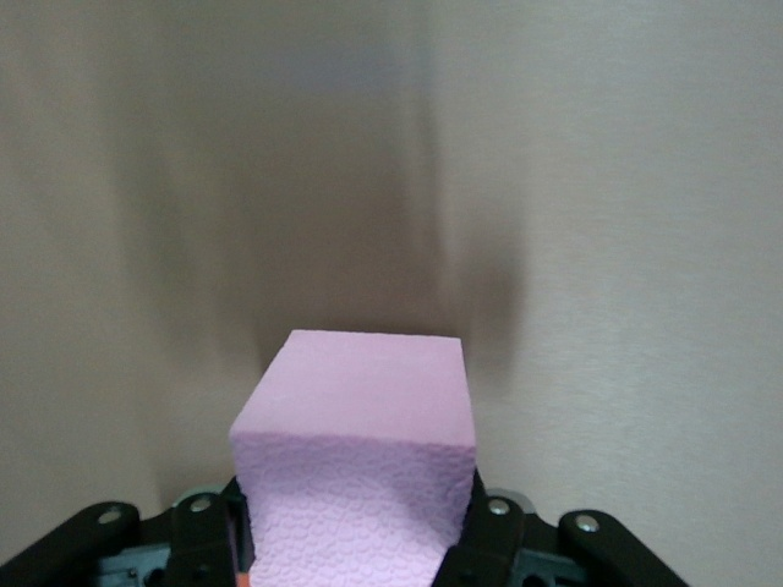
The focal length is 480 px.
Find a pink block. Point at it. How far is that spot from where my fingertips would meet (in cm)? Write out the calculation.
Where the fingertips would meet: at (365, 477), depth ≈ 16.4 cm
Pink block: at (355, 440), depth ≈ 10.9 cm
Forward = object depth - fingertip depth = 10.9 - 16.4 = -5.5 cm
Right of the fingertips ≈ 0.1 cm
Down from the fingertips ≈ -2.9 cm
Total distance = √(forward² + right² + down²) = √((-5.5)² + 0.1² + (-2.9)²) = 6.2 cm
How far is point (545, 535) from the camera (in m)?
0.111
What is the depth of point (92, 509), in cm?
10.8
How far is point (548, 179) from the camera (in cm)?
15.0
